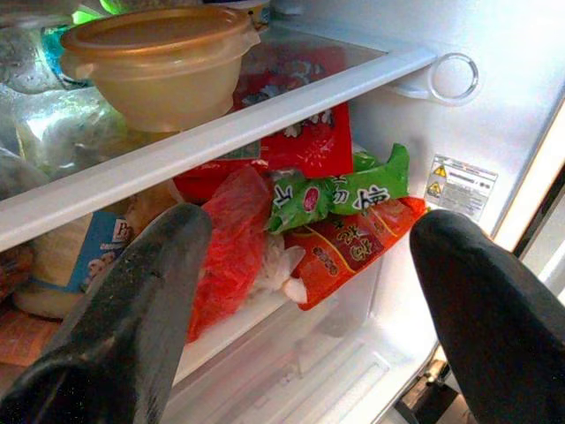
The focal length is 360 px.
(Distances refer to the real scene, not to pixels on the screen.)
Any idea how far the point at x=408, y=22 is from the point at x=446, y=26? Reply in plain English.
=> I get 39 mm.
how far away is the point at x=408, y=22 from the camera in this shot
Reply in plain English.
=> Roughly 359 mm from the viewpoint.
Give me the direct distance from the point at x=136, y=152 to the point at x=225, y=110. Reply in plain English.
=> Looks like 84 mm.
Please report the distance between the lens and the point at x=136, y=152. Reply in plain English.
=> 207 mm.
Tell me how far it is between the point at x=231, y=283 and the point at x=314, y=128. Reply in plain English.
=> ~165 mm
Checking: how far is the point at x=446, y=26 from my camera right now? Reply in plain English.
=> The point at x=446, y=26 sits about 336 mm away.
camera to the point at x=231, y=283 distance pls
Reply in plain English.
=> It's roughly 327 mm from the lens.
Could you check if the point at x=443, y=226 is closer to the camera than 200 mm?
=> Yes.
